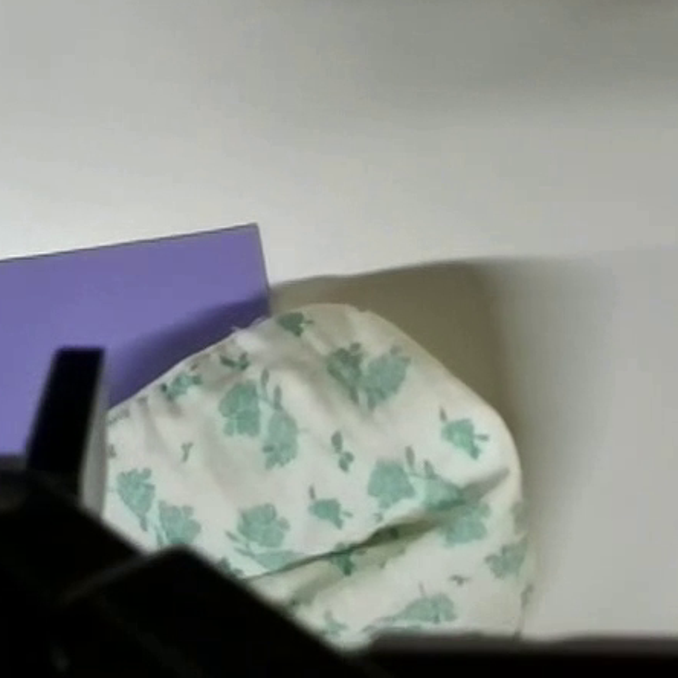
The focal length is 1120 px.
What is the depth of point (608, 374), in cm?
34.7
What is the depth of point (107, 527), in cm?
11.1
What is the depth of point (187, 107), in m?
0.33
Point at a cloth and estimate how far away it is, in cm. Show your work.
Pixel: (309, 451)
Endpoints: (158, 382), (531, 567)
Span in the image = sqrt((531 - 158)^2 + (567 - 382)^2) = 416 px
True span ≈ 11.1 cm
Distance from the camera = focal length * true span / span in the image = 1120 * 11.1 / 416 = 29.9 cm
